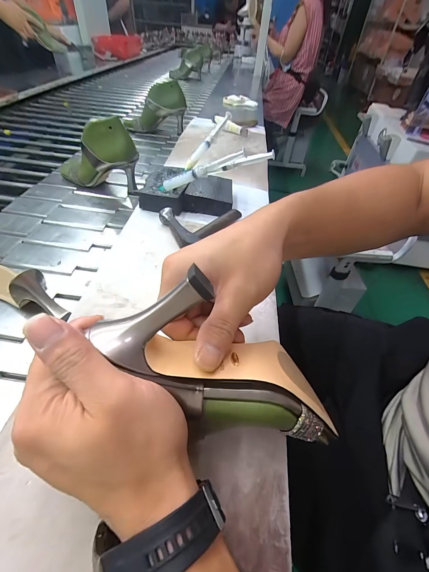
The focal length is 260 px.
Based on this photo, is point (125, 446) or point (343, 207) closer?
point (125, 446)

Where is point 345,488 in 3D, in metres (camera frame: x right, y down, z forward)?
(0.174, 0.269, 0.345)

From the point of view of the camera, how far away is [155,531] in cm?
12.8

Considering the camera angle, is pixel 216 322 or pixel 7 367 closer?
pixel 216 322

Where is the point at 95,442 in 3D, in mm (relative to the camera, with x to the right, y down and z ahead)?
(-58, 77, 127)

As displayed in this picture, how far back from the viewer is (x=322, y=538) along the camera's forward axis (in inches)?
12.11

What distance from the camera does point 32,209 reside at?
0.555 m

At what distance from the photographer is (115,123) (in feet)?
1.720

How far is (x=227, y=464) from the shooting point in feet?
0.731

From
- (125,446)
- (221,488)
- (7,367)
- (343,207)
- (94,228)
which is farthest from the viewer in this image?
(94,228)

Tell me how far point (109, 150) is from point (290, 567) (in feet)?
2.227

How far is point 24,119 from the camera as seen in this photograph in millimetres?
994

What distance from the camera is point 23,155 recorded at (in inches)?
29.61

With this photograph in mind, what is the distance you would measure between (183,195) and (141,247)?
12.1cm

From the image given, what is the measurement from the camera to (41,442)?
5.10 inches

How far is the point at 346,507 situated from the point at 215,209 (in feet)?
1.559

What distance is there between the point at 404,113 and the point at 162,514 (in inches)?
78.61

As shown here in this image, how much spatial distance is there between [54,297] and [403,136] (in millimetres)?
1599

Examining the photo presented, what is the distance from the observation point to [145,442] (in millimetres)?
139

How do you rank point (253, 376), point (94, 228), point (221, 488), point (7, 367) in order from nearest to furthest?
point (253, 376) → point (221, 488) → point (7, 367) → point (94, 228)

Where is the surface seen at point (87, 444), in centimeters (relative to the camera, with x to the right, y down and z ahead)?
(-6.2, 7.7, 12.6)

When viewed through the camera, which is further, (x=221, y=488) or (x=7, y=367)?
(x=7, y=367)

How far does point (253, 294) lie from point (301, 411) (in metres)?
0.090
